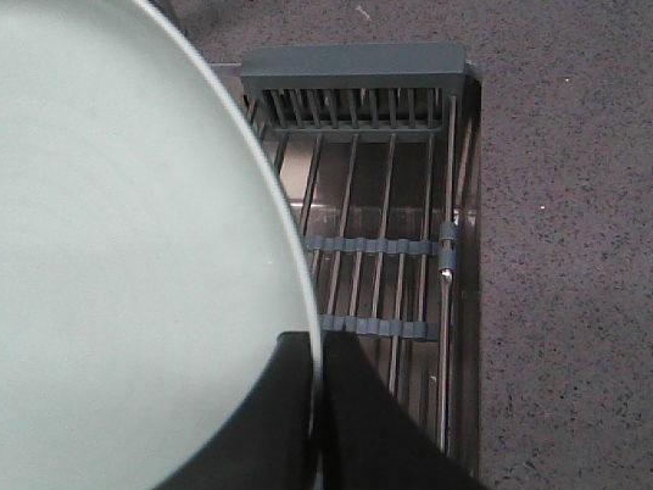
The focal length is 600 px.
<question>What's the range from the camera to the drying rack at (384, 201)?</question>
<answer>about 50.8 cm</answer>
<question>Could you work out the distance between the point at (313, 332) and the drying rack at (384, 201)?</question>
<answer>about 40.1 cm</answer>
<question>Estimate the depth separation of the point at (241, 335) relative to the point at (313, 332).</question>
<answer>about 2.5 cm</answer>
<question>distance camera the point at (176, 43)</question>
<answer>about 12.5 cm</answer>
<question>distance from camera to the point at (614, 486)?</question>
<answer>about 29.8 cm</answer>
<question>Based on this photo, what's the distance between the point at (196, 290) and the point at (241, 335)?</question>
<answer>about 1.5 cm</answer>
